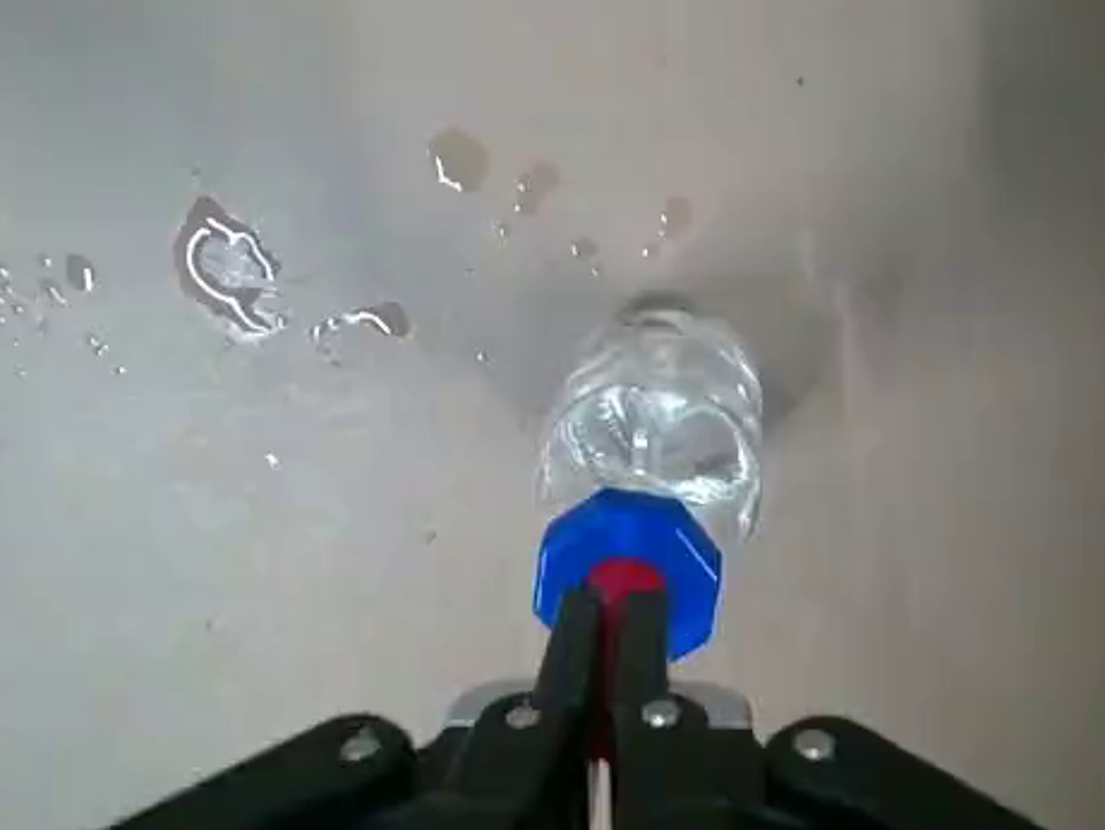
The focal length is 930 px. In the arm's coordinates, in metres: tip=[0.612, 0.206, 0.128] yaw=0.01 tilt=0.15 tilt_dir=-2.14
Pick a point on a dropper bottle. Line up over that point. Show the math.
Dropper bottle: pixel (645, 449)
Spot straight below the gripper: (651, 498)
Offset right in the image ≈ -0.002 m
Offset up in the image ≈ 0.010 m
Image right, in the arm's axes = (cos(yaw), sin(yaw)) = (cos(0.01), sin(0.01)) = (1.000, 0.010)
Image up, in the arm's axes = (-sin(yaw), cos(yaw)) = (-0.010, 1.000)
Move = offset right × image right + offset up × image up = -0.002 × (1.000, 0.010) + 0.010 × (-0.010, 1.000) = (-0.002, 0.010) m
Goal = tip + move = (0.612, 0.206) + (-0.002, 0.010) = (0.610, 0.216) m
Length of the move = √((-0.002)² + 0.010²) = 0.010 m
Lined up before the move (within 0.02 m)? 0.010 < 0.02, so yes
